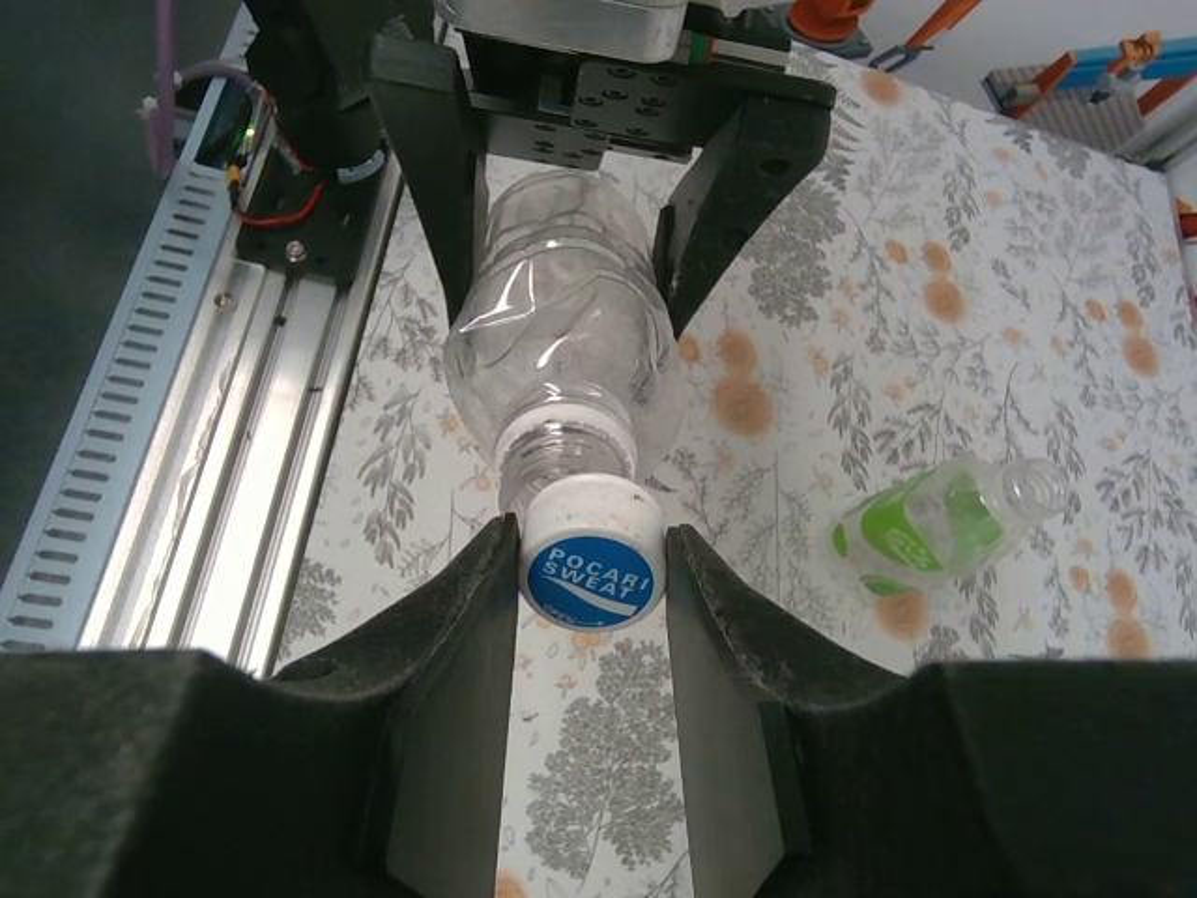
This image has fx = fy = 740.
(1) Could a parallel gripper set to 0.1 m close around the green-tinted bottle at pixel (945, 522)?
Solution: Yes.
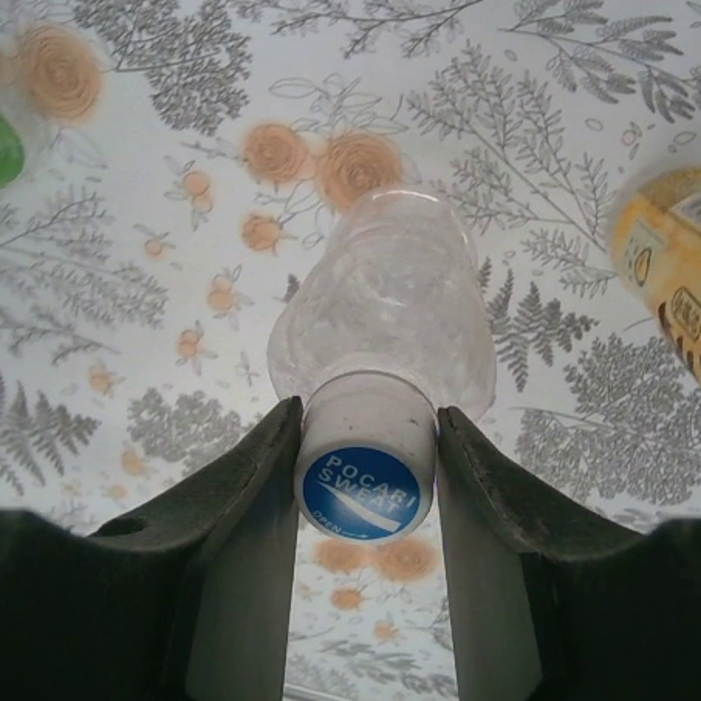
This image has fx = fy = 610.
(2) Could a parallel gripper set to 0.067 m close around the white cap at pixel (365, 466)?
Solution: Yes.
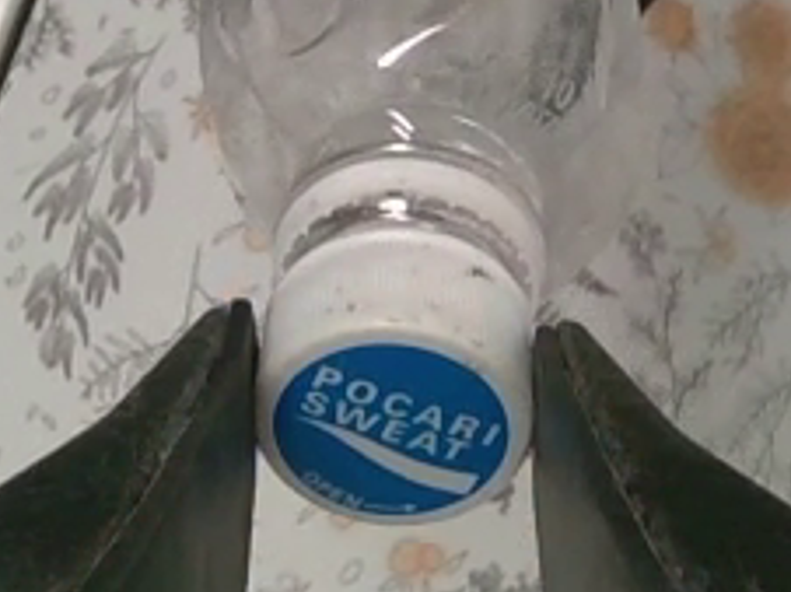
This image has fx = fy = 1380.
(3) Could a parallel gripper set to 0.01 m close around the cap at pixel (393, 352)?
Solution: No.
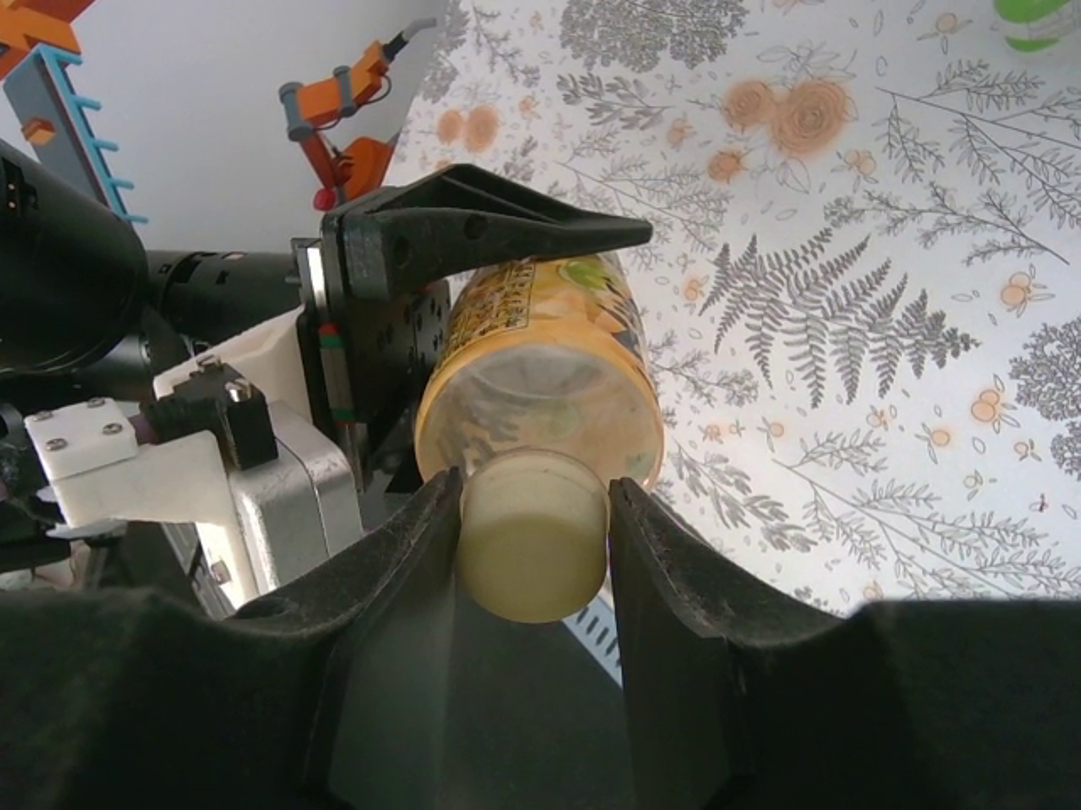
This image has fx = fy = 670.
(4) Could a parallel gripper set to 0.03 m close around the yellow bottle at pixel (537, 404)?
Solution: No.
